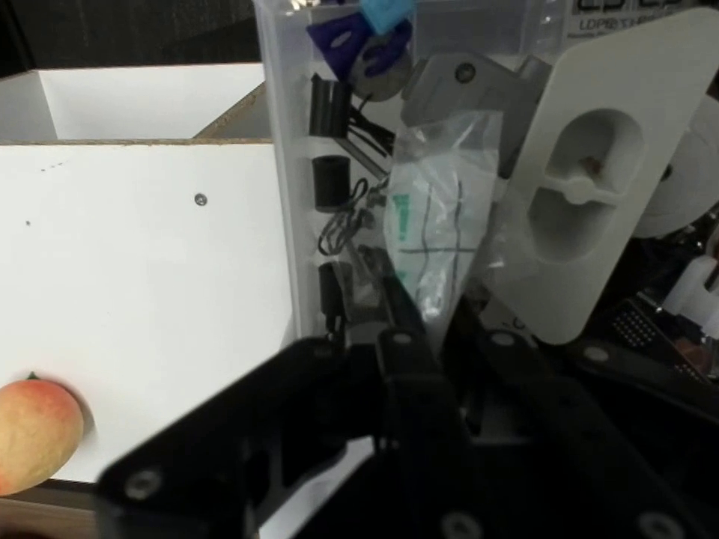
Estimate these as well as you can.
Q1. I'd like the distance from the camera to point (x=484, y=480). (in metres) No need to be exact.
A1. Approximately 0.08 m.

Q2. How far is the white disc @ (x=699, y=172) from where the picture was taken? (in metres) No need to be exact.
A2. Close to 0.16 m.

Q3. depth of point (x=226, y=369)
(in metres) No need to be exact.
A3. Roughly 0.37 m.

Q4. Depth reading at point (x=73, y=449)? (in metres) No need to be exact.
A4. That's 0.39 m.

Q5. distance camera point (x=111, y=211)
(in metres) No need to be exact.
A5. Estimated at 0.32 m.

